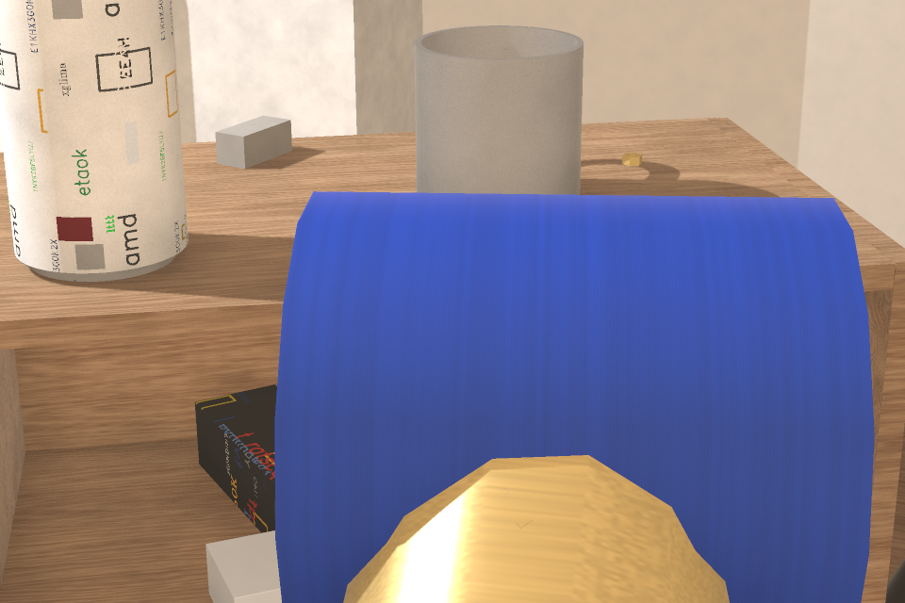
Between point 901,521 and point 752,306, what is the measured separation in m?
2.63

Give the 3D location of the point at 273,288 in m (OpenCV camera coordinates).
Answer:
(-0.077, -0.005, 0.677)

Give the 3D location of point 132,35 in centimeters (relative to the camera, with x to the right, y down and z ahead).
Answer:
(-13.3, -11.1, 65.3)

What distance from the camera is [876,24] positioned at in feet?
12.17

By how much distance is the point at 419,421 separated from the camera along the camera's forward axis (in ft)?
0.95

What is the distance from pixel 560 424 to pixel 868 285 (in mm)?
450

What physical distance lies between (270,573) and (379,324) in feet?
1.59

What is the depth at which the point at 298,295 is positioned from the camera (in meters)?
0.30

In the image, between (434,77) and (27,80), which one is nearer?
(27,80)

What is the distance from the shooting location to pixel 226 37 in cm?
255.4

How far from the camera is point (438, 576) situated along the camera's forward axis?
0.912 feet

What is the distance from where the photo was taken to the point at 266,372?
95.6cm

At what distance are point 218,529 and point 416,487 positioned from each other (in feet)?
1.92

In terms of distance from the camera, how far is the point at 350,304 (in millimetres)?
298

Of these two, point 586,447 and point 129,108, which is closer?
point 586,447

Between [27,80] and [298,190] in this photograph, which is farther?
[298,190]

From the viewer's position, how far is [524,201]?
12.89 inches
